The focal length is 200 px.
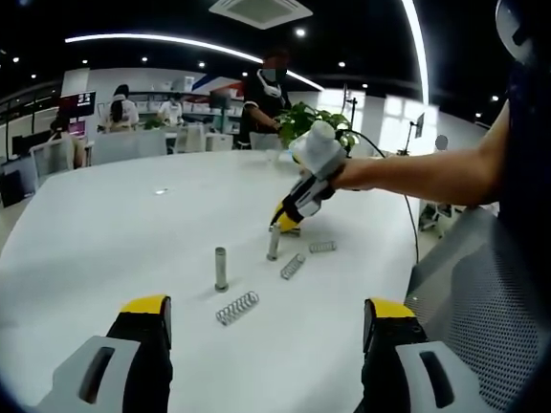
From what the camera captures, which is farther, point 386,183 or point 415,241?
point 415,241

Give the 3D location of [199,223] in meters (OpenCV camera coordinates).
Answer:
(-0.145, 0.032, 0.367)

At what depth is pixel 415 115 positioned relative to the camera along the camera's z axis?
3.650m

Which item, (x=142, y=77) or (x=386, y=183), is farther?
(x=142, y=77)

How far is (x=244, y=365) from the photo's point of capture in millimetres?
137

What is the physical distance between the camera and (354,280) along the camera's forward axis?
267 mm

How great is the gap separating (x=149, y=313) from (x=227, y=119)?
455.6 cm

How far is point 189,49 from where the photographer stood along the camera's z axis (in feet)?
11.168

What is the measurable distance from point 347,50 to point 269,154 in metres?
3.853

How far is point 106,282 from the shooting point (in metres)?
0.179

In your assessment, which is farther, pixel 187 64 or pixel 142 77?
pixel 187 64

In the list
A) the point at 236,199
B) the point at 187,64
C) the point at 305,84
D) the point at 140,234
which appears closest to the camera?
the point at 140,234

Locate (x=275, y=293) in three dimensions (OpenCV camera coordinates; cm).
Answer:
(0.1, 10.6, 23.3)

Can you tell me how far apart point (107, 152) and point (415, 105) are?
5529 millimetres

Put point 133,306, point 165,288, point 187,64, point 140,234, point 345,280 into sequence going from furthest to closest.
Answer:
point 187,64
point 140,234
point 345,280
point 165,288
point 133,306

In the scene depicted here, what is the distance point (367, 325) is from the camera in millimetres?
84

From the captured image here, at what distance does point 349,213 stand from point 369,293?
29.7 cm

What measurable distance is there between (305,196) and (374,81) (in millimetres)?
5075

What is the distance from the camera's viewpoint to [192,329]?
0.163 m

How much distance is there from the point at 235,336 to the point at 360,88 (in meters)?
5.493

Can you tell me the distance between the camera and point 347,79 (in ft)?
13.221

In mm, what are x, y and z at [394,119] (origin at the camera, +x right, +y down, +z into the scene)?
(2905, -2104, 3998)

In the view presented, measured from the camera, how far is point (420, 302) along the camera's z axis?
0.236 meters
